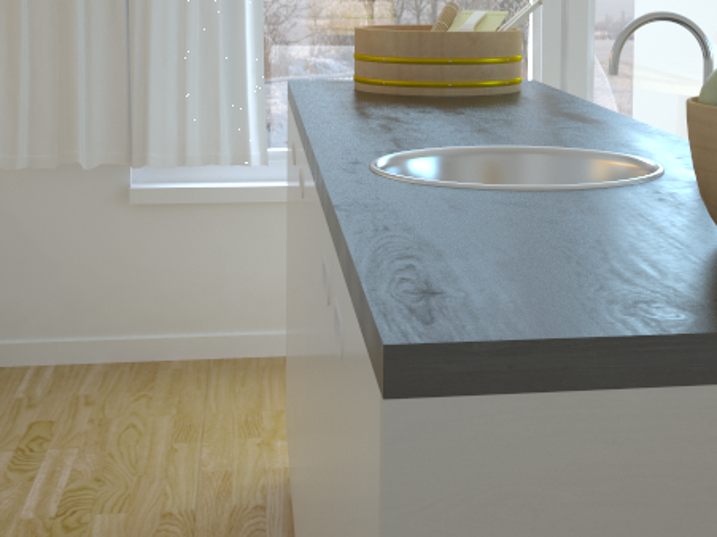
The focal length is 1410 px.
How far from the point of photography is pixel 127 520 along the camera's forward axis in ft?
10.8

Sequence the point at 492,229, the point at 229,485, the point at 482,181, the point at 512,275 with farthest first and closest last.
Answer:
the point at 229,485 > the point at 482,181 > the point at 492,229 > the point at 512,275

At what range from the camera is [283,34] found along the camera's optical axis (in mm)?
4449

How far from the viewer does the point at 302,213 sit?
2467 millimetres

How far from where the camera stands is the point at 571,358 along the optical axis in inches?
41.0

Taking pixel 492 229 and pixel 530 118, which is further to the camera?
pixel 530 118

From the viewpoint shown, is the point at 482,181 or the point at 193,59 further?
the point at 193,59

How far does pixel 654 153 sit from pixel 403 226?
0.70 metres

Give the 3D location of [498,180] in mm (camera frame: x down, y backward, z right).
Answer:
(-129, -2091, 207)

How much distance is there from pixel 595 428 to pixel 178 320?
3.54 meters

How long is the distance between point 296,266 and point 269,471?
926mm

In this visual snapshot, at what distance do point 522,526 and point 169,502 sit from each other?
2401 mm

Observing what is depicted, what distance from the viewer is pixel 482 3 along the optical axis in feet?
14.7

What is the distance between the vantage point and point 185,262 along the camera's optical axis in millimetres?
4481

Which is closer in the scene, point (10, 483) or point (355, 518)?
point (355, 518)

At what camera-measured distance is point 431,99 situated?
2.89m

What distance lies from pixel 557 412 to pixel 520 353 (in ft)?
0.17

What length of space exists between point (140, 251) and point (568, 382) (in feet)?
11.5

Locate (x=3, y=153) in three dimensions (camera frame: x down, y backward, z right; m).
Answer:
(-0.35, -4.29, -1.04)

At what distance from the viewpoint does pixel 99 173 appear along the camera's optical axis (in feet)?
14.4

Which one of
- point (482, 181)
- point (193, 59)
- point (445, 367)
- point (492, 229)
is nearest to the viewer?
point (445, 367)

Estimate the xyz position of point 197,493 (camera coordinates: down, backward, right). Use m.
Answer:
(0.51, -3.43, -0.36)

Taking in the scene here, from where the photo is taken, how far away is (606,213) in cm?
155
